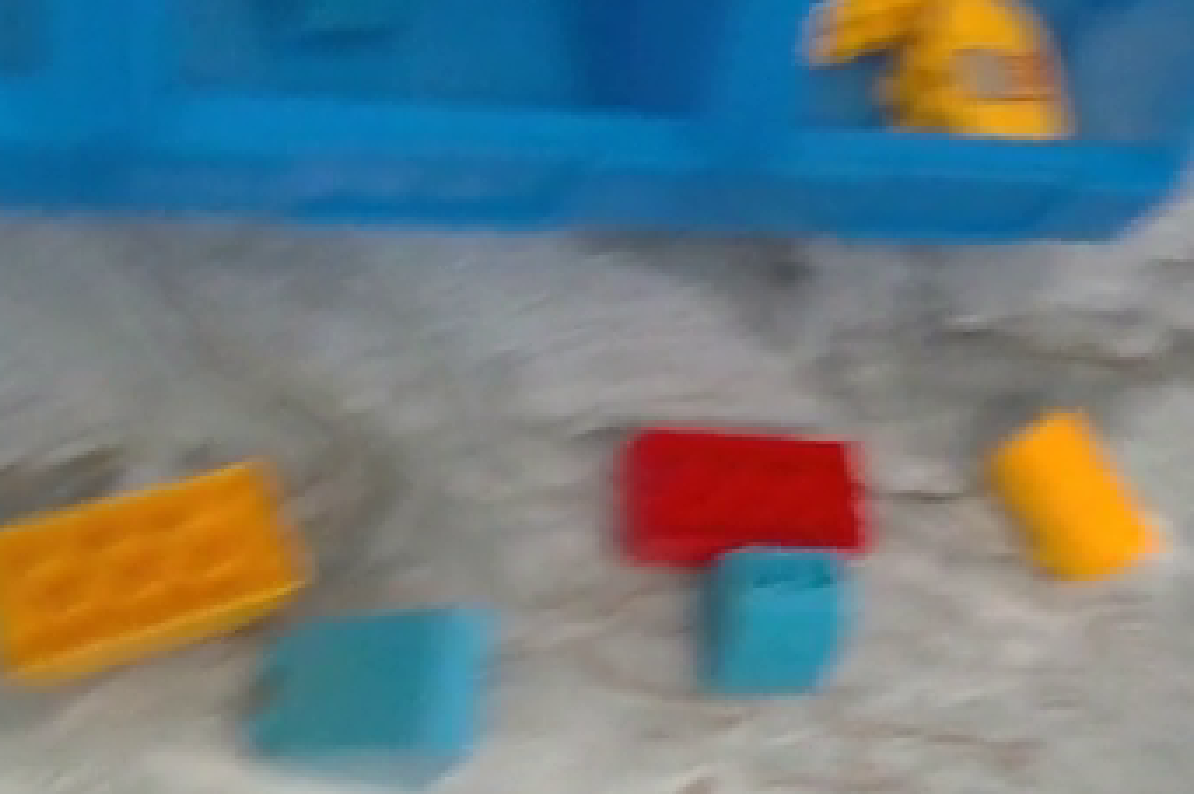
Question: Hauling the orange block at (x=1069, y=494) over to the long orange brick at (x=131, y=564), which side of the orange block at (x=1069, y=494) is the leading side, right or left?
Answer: Left

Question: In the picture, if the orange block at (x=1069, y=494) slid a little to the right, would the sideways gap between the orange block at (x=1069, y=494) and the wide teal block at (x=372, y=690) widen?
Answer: Yes

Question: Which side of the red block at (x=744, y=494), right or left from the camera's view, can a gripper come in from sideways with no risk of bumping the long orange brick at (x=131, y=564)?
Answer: Right

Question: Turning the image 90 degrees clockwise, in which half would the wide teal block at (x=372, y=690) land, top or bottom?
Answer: Top

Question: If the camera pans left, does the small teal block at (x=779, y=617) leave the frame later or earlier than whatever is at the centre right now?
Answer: Earlier

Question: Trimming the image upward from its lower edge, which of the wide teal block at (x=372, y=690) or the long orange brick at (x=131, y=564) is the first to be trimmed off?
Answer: The wide teal block

